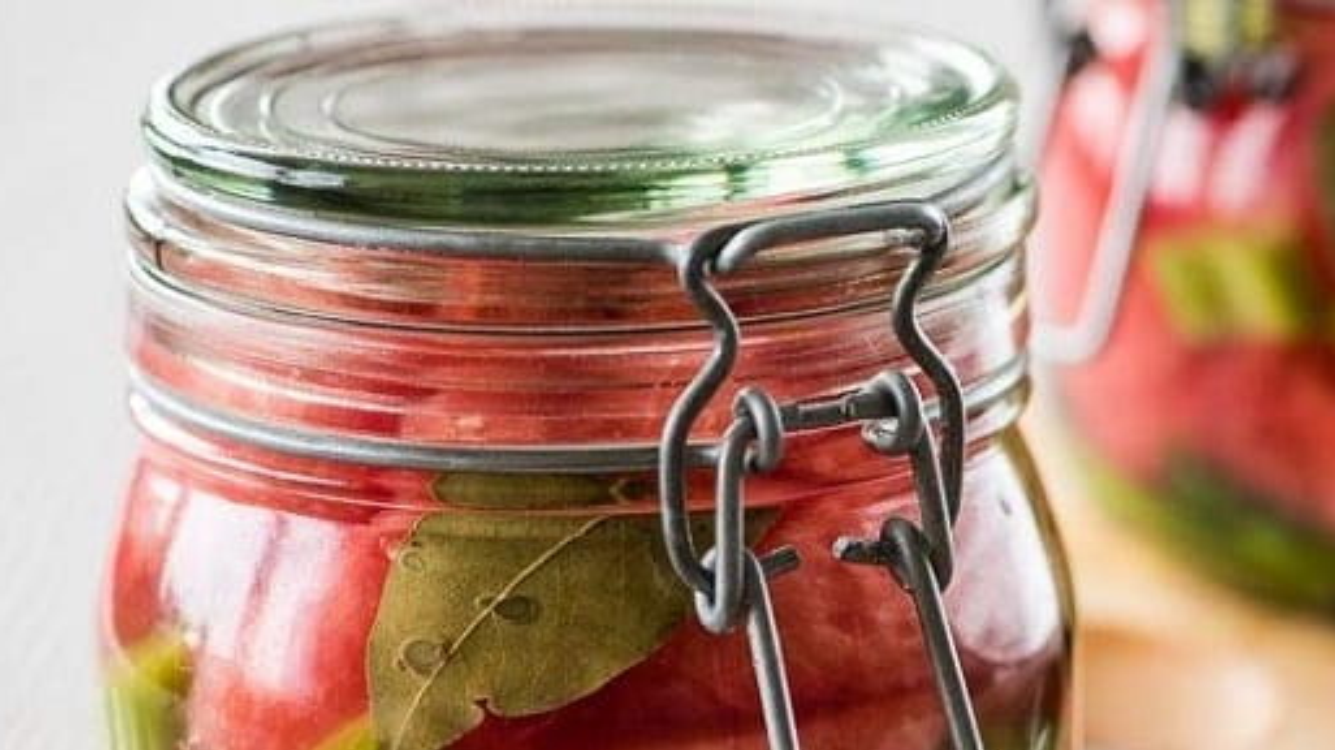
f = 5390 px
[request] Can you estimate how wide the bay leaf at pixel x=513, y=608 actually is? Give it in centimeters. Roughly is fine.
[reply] Approx. 3 centimeters
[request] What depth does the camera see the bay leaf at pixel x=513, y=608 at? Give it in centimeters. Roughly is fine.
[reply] Approx. 56 centimeters
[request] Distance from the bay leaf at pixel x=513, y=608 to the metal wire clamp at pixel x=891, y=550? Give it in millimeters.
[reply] Approx. 40 millimeters
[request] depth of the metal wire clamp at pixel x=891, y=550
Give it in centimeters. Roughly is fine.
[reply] Approx. 57 centimeters
